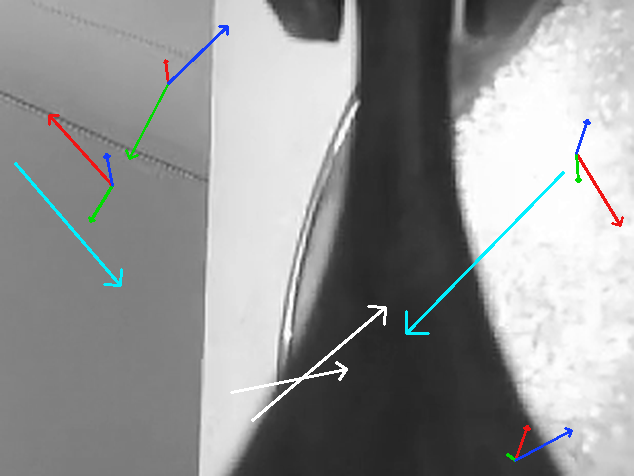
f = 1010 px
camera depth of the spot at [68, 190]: 89.1 centimetres
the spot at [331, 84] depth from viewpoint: 42.0 centimetres
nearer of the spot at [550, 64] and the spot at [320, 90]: The spot at [550, 64]
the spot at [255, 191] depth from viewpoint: 46.6 centimetres
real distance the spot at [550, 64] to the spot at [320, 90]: 23.6 centimetres
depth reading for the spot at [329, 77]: 42.5 centimetres
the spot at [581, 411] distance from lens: 17.2 centimetres
